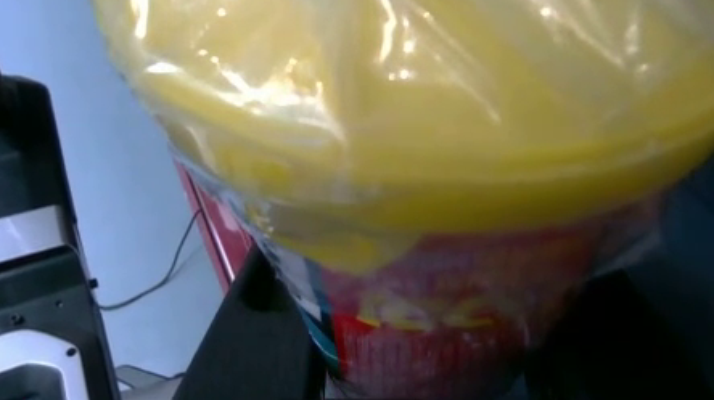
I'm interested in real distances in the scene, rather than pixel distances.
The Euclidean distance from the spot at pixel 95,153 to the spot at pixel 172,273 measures 0.44 metres.
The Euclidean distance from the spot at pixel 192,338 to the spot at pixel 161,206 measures 0.35 metres.
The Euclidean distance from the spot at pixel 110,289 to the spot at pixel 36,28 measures 1.00 metres.
